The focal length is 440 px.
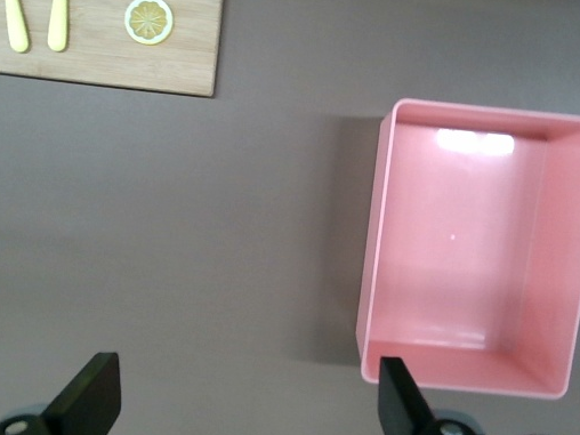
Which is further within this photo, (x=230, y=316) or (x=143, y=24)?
(x=230, y=316)

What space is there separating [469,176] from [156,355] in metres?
0.487

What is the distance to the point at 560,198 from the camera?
1.815 ft

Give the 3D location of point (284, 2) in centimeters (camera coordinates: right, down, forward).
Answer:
(-0.7, -27.1, 54.8)

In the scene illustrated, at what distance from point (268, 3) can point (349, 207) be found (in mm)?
279

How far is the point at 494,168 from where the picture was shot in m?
0.582

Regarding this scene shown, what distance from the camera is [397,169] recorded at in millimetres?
580

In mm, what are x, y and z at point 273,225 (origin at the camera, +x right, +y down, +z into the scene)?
(-22, 10, 588)

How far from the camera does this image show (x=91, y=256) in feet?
1.933

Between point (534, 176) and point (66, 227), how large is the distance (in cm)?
62.6

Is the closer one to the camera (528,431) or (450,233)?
(450,233)

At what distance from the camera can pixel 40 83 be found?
556 mm

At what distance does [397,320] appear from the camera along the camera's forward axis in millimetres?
608

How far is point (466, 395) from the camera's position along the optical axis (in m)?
0.624

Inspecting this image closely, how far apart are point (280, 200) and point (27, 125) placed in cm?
34.4

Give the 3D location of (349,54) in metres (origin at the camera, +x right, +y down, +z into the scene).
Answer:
(0.076, -0.209, 0.558)

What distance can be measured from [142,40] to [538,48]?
1.650 ft

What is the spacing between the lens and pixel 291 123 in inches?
22.42

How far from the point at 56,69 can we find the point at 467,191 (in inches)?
21.72

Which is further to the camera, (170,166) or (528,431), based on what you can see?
(528,431)

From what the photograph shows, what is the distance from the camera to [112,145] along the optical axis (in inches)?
22.40
